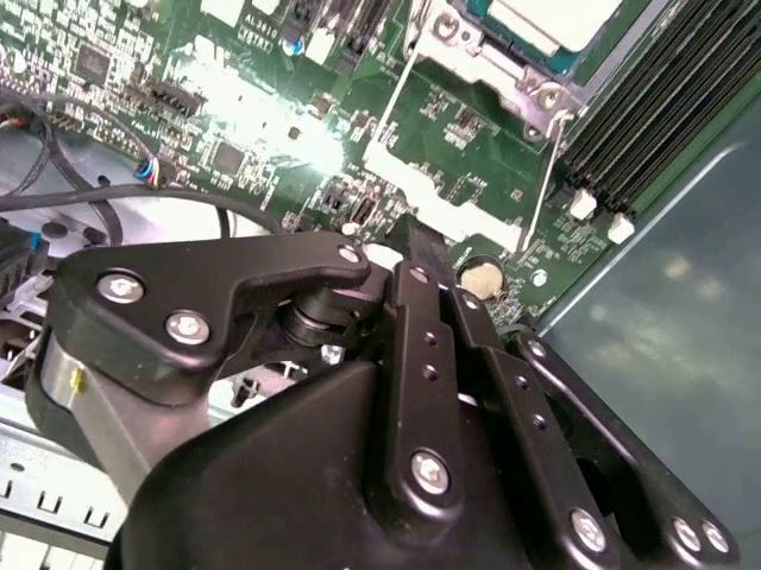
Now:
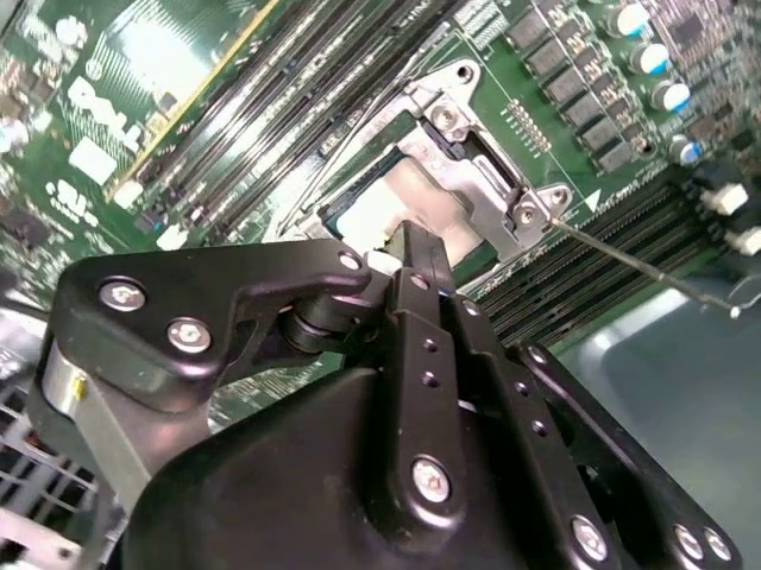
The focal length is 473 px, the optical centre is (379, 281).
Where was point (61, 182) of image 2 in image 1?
[197, 37]
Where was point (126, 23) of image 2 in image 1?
out of view
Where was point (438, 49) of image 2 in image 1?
out of view
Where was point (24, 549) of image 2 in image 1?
[257, 385]
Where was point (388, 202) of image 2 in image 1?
out of view
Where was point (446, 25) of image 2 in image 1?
out of view
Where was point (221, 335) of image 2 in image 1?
on the gripper
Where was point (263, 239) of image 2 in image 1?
[405, 38]
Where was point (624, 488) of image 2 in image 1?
on the gripper
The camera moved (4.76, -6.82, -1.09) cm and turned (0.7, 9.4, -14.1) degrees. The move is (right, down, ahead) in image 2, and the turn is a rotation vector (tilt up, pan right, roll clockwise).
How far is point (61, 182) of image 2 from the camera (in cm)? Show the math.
Match in image 1: (197, 37)
Lens distortion: small
Corrected for the turn = (197, 37) rotated by (-0.7, -9.4, 14.1) degrees = (175, -21)
Parallax in y = -21 - 182 = -203 px
Pixels from centre = -21 - 281 = -302 px
Depth = (focal length × move down - pixels from centre × move ahead) / parallax = (473 × (-6.82) - (-302) × (-1.09)) / (-203) = (-3225.86 - 329.18) / (-203) = -3555.04 / (-203) = 17.5 cm
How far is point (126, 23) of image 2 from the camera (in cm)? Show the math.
Match in image 1: out of view, so can't triangulate
Estimated depth ≈ 14.6 cm
